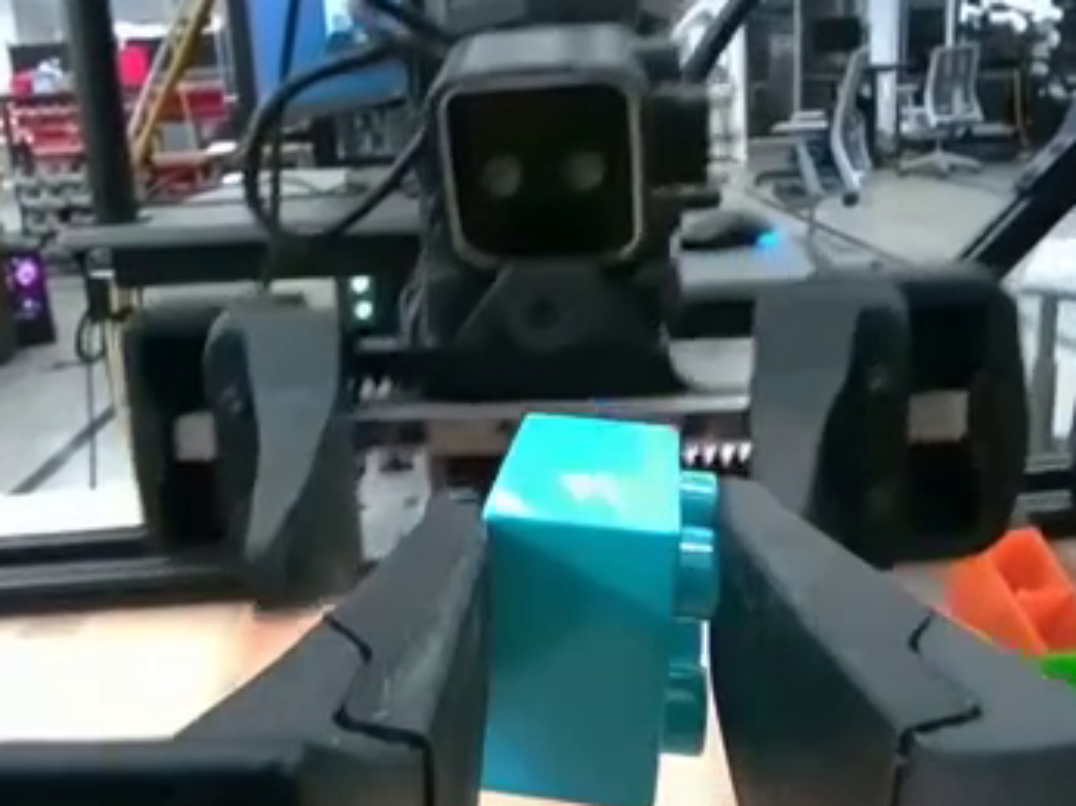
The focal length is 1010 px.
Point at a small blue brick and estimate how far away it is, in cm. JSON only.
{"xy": [596, 516], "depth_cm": 9.9}
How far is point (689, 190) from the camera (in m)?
0.232
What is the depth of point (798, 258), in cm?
106.8
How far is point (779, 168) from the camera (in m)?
5.008
